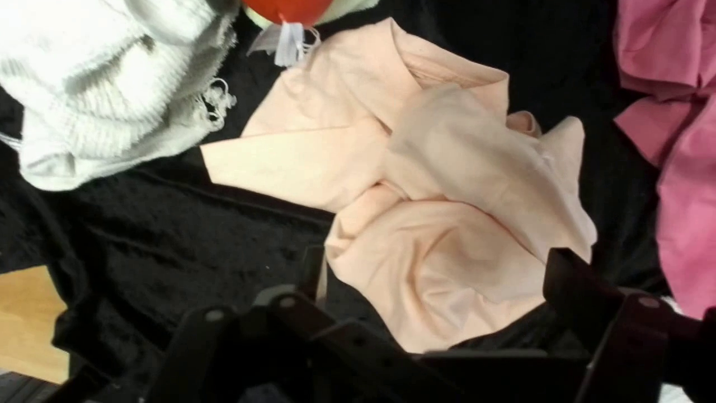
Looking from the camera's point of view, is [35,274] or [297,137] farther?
[35,274]

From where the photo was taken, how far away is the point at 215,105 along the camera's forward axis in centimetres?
34.8

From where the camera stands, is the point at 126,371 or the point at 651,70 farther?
the point at 126,371

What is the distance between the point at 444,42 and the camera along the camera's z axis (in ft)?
1.038

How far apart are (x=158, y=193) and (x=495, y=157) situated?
0.958ft

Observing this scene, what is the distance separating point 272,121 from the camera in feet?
1.129

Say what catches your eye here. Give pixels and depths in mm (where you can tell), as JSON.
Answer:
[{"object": "crumpled peach cloth", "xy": [447, 168], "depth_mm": 266}, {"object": "red plush", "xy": [287, 8]}]

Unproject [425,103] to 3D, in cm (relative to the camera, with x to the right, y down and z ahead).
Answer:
(4.4, -6.7, 27.2)

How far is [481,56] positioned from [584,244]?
0.518 ft

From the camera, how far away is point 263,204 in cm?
35.9

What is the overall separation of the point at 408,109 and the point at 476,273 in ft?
0.391

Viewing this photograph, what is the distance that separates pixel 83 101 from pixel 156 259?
0.162 m

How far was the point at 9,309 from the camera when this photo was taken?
42.9 cm

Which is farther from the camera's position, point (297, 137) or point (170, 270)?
point (170, 270)

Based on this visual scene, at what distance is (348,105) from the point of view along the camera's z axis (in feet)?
1.080

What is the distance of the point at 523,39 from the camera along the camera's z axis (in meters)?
0.310

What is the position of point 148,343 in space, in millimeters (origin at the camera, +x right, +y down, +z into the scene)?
(-210, 138, 408)

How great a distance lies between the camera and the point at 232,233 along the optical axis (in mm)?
372
